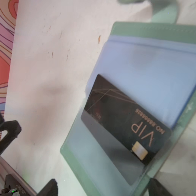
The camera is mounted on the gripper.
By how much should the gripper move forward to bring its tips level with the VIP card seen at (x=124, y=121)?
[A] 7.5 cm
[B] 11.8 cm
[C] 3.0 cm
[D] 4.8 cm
C
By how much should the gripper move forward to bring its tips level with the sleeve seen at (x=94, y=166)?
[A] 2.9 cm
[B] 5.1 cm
A
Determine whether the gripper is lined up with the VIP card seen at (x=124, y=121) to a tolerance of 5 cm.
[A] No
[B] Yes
B
